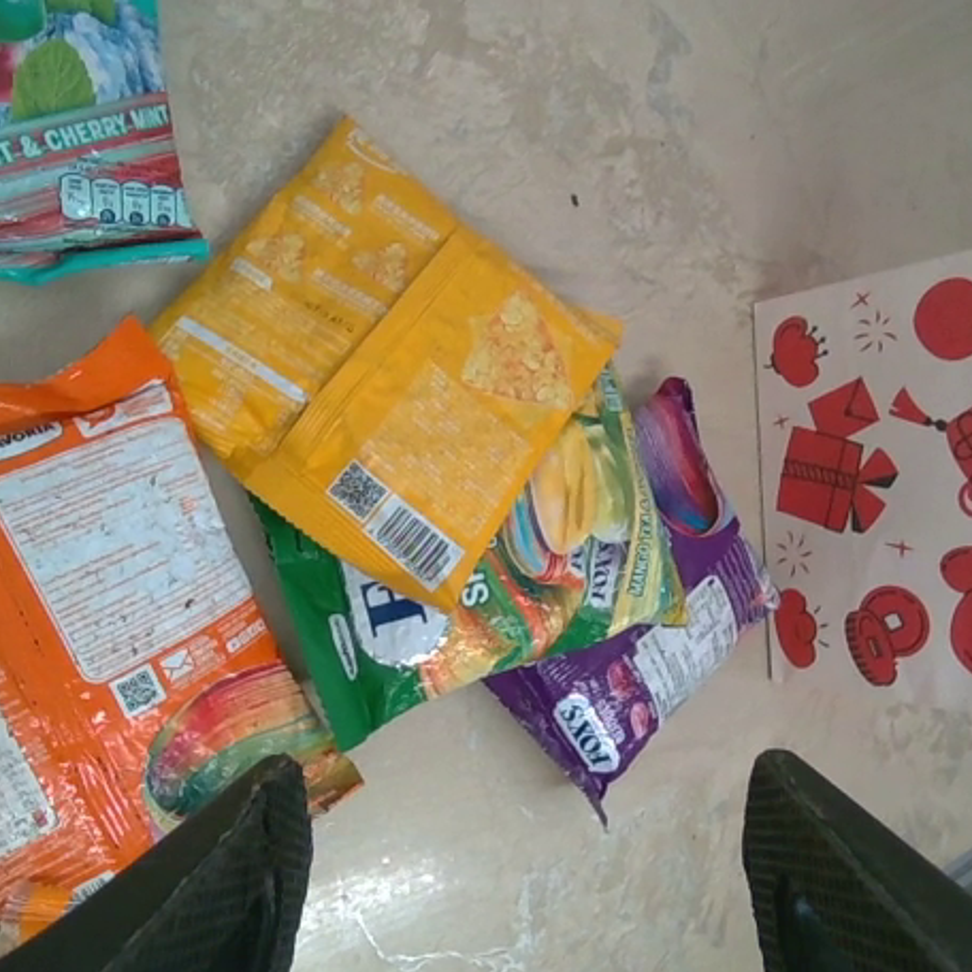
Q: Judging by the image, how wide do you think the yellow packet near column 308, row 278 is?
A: ~5.5 centimeters
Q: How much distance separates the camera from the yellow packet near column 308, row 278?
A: ~27.7 centimeters
